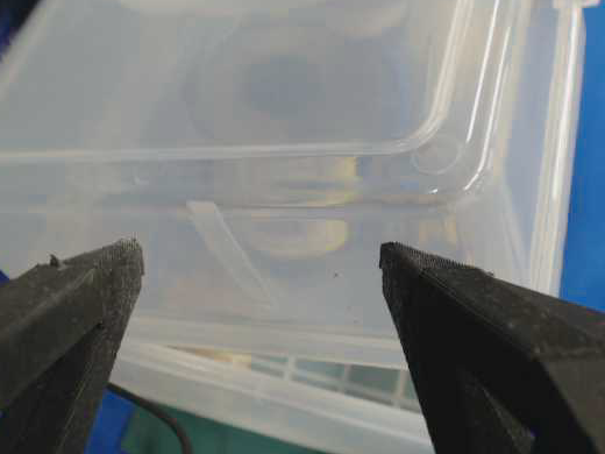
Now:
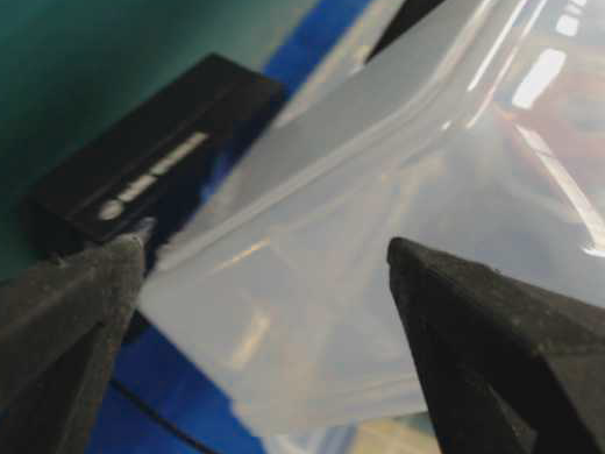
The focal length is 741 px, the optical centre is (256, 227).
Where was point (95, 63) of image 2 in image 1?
out of view
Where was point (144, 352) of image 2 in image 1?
out of view
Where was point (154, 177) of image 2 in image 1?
out of view
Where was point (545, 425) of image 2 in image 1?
on the gripper
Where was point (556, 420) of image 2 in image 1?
on the gripper
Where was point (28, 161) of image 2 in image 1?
out of view
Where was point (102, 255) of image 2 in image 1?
on the gripper
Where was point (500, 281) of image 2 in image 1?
on the gripper
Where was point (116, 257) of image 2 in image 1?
on the gripper
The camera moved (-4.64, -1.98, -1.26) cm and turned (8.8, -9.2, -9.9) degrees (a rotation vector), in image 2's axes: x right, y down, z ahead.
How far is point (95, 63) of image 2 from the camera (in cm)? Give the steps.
Same point in image 1: out of view, so can't triangulate
Depth ~ 40.8 cm
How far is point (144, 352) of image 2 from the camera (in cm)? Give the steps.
Same point in image 1: out of view, so can't triangulate
Depth ~ 40.5 cm
